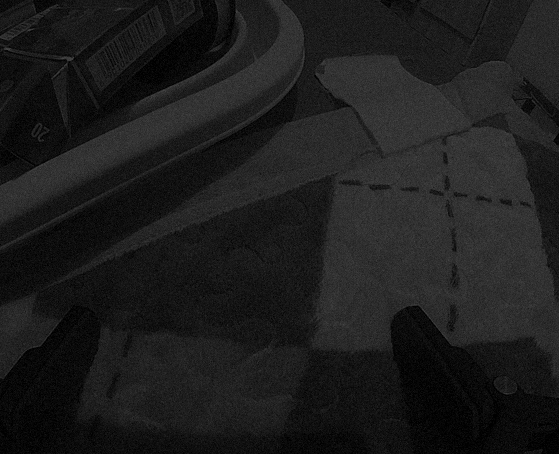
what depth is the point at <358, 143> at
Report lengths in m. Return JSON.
{"estimate_m": 0.146}
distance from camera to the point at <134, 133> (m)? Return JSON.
{"estimate_m": 0.118}
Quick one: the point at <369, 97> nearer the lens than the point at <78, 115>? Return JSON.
{"estimate": false}
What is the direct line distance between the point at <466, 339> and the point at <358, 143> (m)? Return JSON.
{"estimate_m": 0.088}
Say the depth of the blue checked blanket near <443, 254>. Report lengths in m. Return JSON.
{"estimate_m": 0.118}
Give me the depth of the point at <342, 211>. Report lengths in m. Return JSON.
{"estimate_m": 0.124}
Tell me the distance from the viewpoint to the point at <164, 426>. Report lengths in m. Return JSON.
{"estimate_m": 0.079}
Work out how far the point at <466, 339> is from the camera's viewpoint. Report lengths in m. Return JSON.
{"estimate_m": 0.101}
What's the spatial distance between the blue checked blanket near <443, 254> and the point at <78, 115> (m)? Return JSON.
{"estimate_m": 0.137}
